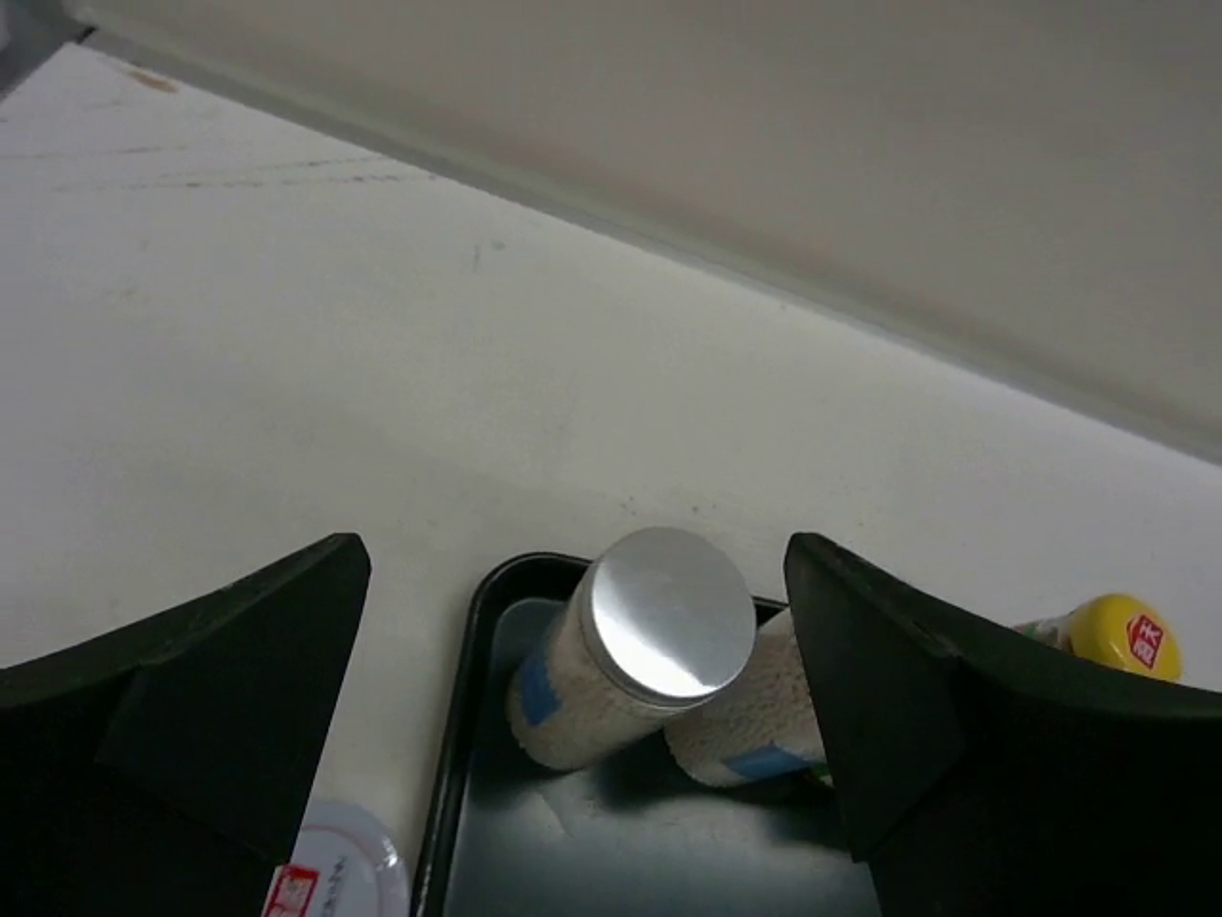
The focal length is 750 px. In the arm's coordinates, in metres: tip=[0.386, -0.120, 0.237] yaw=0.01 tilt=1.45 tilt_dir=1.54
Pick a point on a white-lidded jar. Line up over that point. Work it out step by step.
White-lidded jar: at (655, 629)
Going straight down, the gripper lands at: (435, 756)
Gap right in the image ≈ 0.049 m
Gap up in the image ≈ 0.017 m
Image right, in the arm's axes = (cos(yaw), sin(yaw)) = (cos(0.01), sin(0.01)) = (1.000, 0.010)
Image up, in the arm's axes = (-sin(yaw), cos(yaw)) = (-0.010, 1.000)
Move = gap right × image right + gap up × image up = 0.049 × (1.000, 0.010) + 0.017 × (-0.010, 1.000) = (0.049, 0.017) m
New position = tip + move = (0.386, -0.120) + (0.049, 0.017) = (0.435, -0.103) m
Distance to move = √(0.049² + 0.017²) = 0.052 m
Lined up before the move (within 0.02 m)? 0.052 ≥ 0.02, so no
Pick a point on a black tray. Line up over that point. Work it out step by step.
Black tray: at (617, 839)
Going straight down, the gripper lands at: (435, 756)
Gap right in the image ≈ 0.089 m
Gap up in the image ≈ -0.028 m
Image right, in the arm's axes = (cos(yaw), sin(yaw)) = (cos(0.01), sin(0.01)) = (1.000, 0.010)
Image up, in the arm's axes = (-sin(yaw), cos(yaw)) = (-0.010, 1.000)
Move = gap right × image right + gap up × image up = 0.089 × (1.000, 0.010) + (-0.028) × (-0.010, 1.000) = (0.089, -0.027) m
New position = tip + move = (0.386, -0.120) + (0.089, -0.027) = (0.475, -0.147) m
Distance to move = √(0.089² + (-0.027)²) = 0.093 m
Lined up before the move (within 0.02 m)? 0.093 ≥ 0.02, so no
